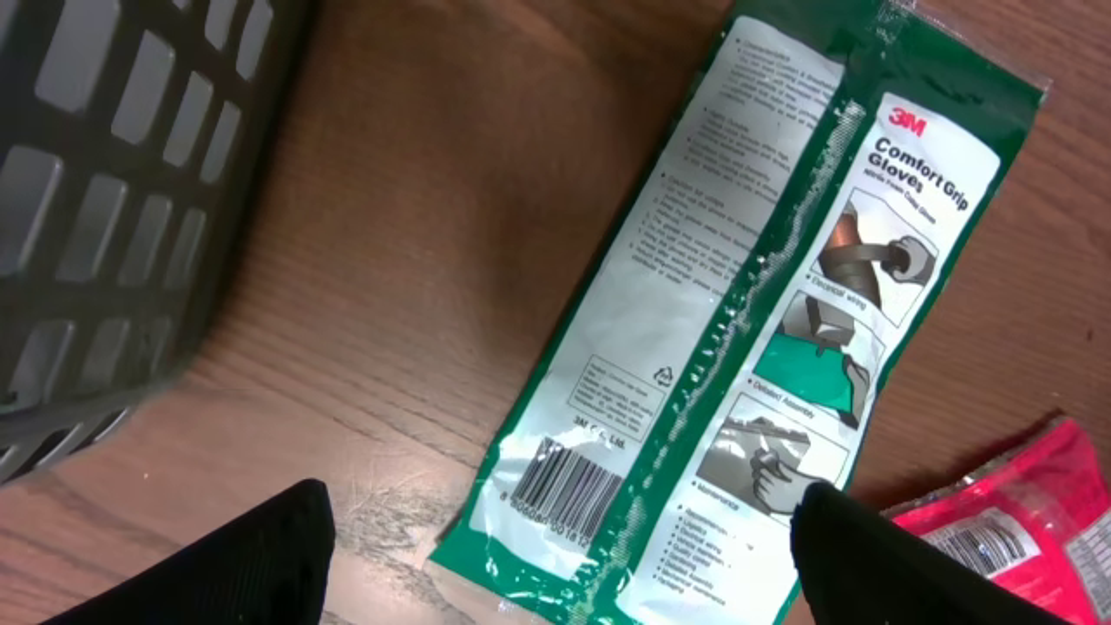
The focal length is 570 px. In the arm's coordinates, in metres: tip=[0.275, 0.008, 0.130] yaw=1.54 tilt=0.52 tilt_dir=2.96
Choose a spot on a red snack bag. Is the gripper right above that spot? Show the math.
Red snack bag: at (1016, 521)
Where the gripper would land: (527, 414)
Error right in the image ≈ 0.199 m
Error up in the image ≈ -0.044 m
Image right, in the arm's axes = (cos(yaw), sin(yaw)) = (cos(1.54), sin(1.54)) = (0.031, 1.000)
Image up, in the arm's axes = (-sin(yaw), cos(yaw)) = (-1.000, 0.031)
Move = error right · image right + error up · image up = 0.199 · (0.031, 1.000) + (-0.044) · (-1.000, 0.031) = (0.050, 0.198) m
Goal = tip + move = (0.275, 0.008) + (0.050, 0.198) = (0.325, 0.206) m
Distance to move = √(0.050² + 0.198²) = 0.204 m
Lined up (within 0.02 m)? 0.204 ≥ 0.02, so no
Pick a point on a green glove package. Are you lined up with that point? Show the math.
Green glove package: at (754, 301)
Where the gripper would land: (527, 414)
Error right in the image ≈ 0.091 m
Error up in the image ≈ 0.046 m
Image right, in the arm's axes = (cos(yaw), sin(yaw)) = (cos(1.54), sin(1.54)) = (0.031, 1.000)
Image up, in the arm's axes = (-sin(yaw), cos(yaw)) = (-1.000, 0.031)
Move = error right · image right + error up · image up = 0.091 · (0.031, 1.000) + 0.046 · (-1.000, 0.031) = (-0.043, 0.092) m
Goal = tip + move = (0.275, 0.008) + (-0.043, 0.092) = (0.232, 0.100) m
Distance to move = √((-0.043)² + 0.092²) = 0.102 m
Lined up (within 0.02 m)? 0.102 ≥ 0.02, so no
